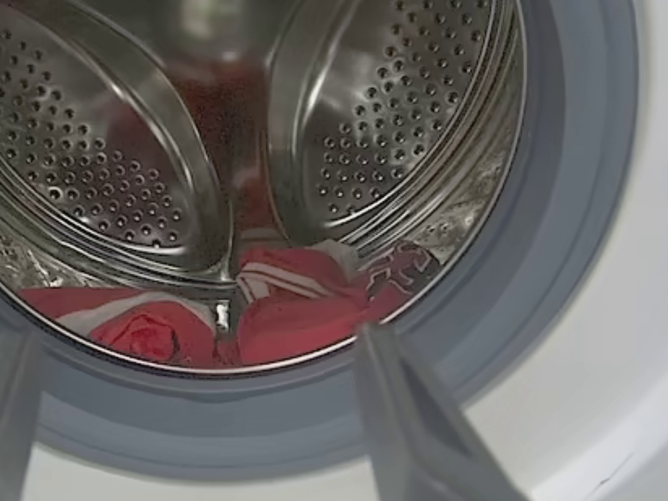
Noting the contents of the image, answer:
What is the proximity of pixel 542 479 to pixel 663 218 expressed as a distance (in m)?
0.148

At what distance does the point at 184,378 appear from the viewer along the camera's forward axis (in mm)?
468

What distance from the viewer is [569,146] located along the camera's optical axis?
35.2cm

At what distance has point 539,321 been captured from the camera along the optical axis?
38.5 cm

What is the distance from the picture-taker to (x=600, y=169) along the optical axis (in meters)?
0.357

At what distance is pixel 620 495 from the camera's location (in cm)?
41.4

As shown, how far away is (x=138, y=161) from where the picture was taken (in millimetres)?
761

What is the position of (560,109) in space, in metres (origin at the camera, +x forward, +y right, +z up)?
(0.351, 0.092, 0.058)

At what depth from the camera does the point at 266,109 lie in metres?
0.766

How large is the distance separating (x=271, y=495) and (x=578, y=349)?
17.1cm

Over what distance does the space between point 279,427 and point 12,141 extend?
0.460m

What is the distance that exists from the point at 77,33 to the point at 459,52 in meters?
0.347

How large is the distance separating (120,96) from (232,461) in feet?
1.449

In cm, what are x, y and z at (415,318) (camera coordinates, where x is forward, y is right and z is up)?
(43.5, 4.2, -3.7)

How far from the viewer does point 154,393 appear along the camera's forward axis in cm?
43.9

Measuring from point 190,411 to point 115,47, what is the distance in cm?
41.5

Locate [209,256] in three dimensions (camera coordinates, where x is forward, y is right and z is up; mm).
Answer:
(802, -126, -6)

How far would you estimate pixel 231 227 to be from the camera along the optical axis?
0.804 m
